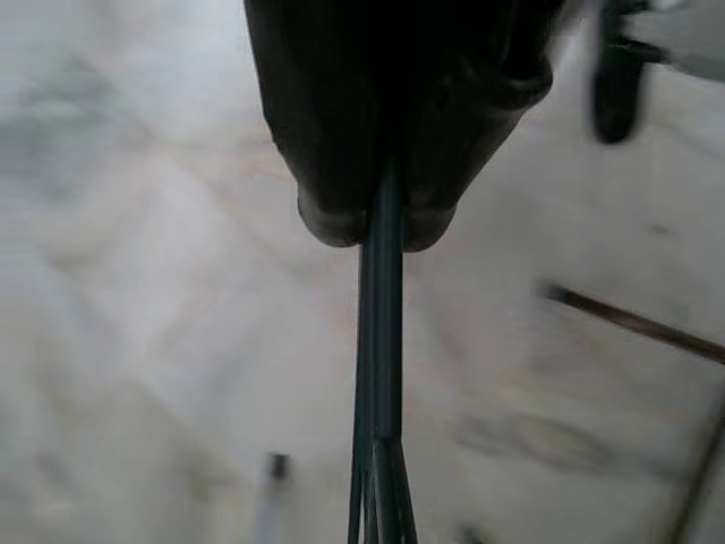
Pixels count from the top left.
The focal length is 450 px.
### Along the viewing direction, how far away is point [491, 133]? A rough figure will do.
67 mm

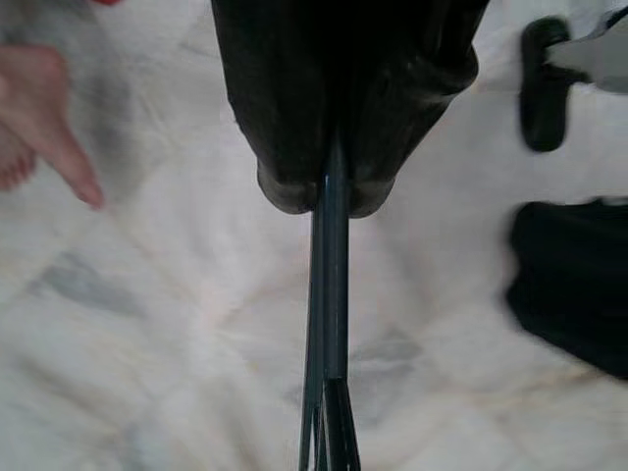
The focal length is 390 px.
### Along the viewing direction, how far away is point [386, 312]? A rough figure will do.
643 mm

